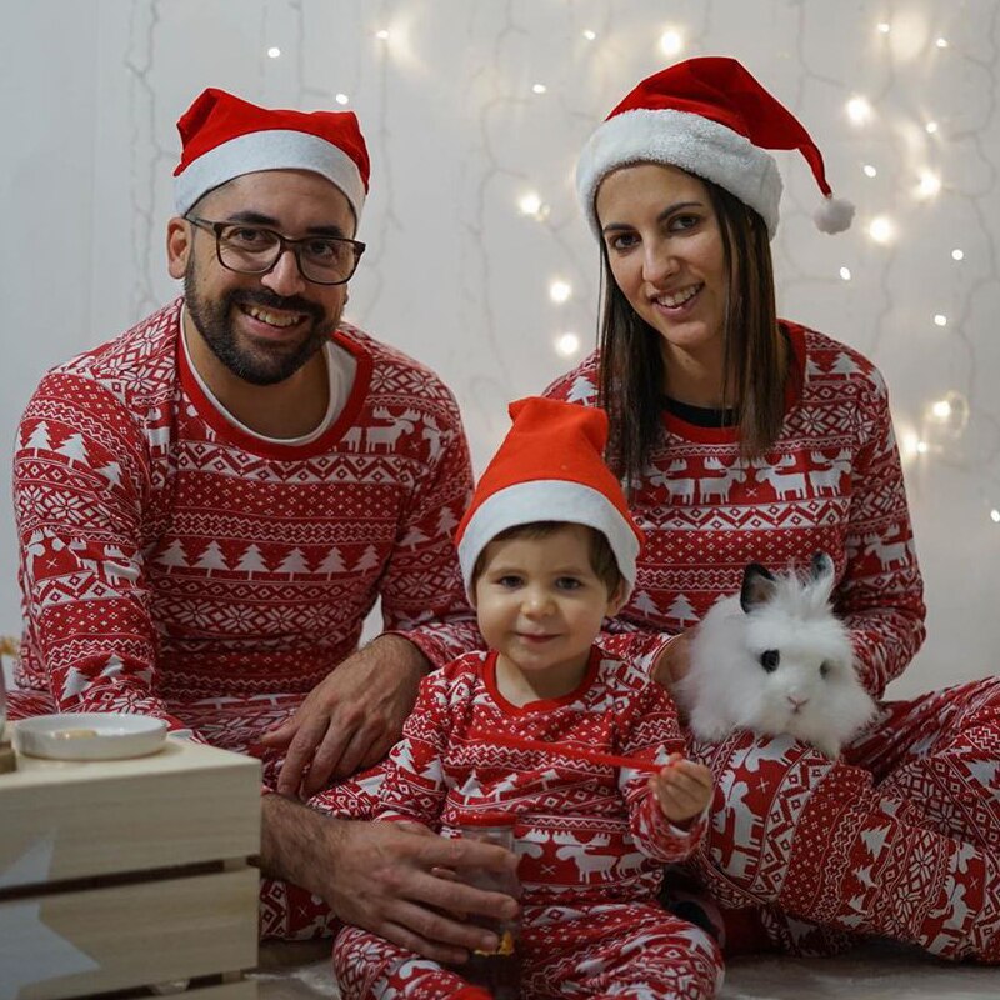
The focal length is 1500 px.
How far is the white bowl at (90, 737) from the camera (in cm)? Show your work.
Edges: (13, 736), (167, 736)
Physical span ≈ 13.8 cm
Span in the image = 167 − 13 = 154 px
Distance = focal length × physical span ÷ span in the image = 1500 × 13.8 ÷ 154 = 134.4 cm
